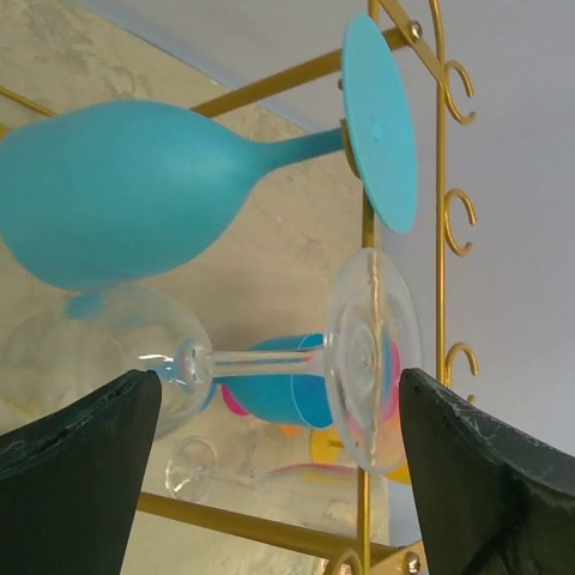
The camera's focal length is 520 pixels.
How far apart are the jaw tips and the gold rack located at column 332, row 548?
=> ~0.103 m
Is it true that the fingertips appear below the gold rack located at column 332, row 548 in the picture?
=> no
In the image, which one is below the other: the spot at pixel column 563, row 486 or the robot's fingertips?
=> the spot at pixel column 563, row 486
